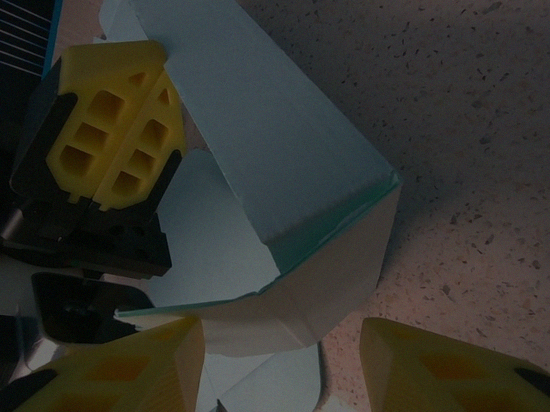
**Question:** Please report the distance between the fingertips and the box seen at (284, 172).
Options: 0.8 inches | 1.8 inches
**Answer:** 1.8 inches

